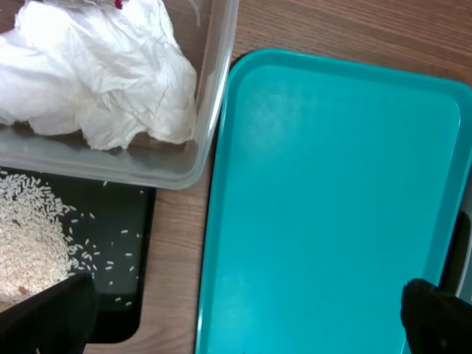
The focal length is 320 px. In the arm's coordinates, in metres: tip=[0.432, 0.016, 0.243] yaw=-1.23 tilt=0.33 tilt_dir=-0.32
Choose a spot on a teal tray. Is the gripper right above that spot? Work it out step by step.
Teal tray: pixel (349, 134)
Going straight down, the gripper lands at: (200, 165)
Gap right in the image ≈ 0.164 m
Gap up in the image ≈ 0.032 m
Image right, in the arm's axes = (cos(yaw), sin(yaw)) = (cos(-1.23), sin(-1.23)) = (0.334, -0.942)
Image up, in the arm's axes = (-sin(yaw), cos(yaw)) = (0.942, 0.334)
Move = gap right × image right + gap up × image up = 0.164 × (0.334, -0.942) + 0.032 × (0.942, 0.334) = (0.085, -0.144) m
Goal = tip + move = (0.432, 0.016) + (0.085, -0.144) = (0.517, -0.128) m
Distance to move = √(0.085² + (-0.144)²) = 0.167 m
Lined up (within 0.02 m)? 0.167 ≥ 0.02, so no
